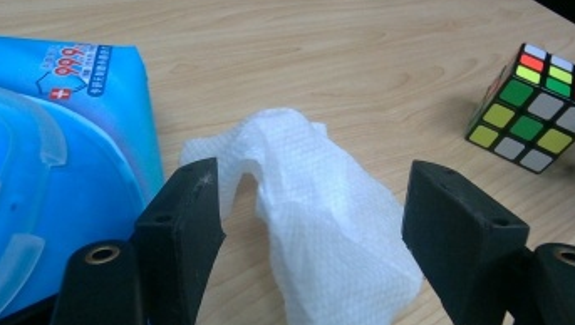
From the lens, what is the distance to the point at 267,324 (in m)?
0.157

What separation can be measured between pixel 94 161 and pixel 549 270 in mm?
127

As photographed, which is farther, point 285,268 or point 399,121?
point 399,121

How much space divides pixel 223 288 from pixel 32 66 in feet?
0.402

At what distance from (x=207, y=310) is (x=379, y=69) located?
0.797 ft

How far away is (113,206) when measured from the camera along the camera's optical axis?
4.61 inches

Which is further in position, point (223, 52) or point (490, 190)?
point (223, 52)

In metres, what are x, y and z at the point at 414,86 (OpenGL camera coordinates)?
(0.106, 0.063, -0.306)

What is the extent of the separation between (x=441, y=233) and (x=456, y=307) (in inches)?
0.63

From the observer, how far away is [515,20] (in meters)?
0.442

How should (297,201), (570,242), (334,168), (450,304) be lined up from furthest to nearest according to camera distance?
(570,242) > (334,168) > (297,201) > (450,304)

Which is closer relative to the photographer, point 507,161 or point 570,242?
point 570,242

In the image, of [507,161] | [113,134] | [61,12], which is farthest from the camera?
[61,12]

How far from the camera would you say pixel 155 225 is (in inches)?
2.68

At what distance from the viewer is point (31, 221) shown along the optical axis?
0.099 metres

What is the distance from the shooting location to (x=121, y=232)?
0.376 feet

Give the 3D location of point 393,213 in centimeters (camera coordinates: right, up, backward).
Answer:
(5.6, -2.7, -19.4)

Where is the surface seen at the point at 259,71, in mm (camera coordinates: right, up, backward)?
(-22, 70, -282)

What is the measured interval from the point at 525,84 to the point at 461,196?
193 mm

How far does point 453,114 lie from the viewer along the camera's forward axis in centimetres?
28.9

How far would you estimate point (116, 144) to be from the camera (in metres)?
0.132

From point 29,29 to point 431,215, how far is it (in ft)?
1.014

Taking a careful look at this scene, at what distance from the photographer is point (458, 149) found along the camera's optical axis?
10.29 inches
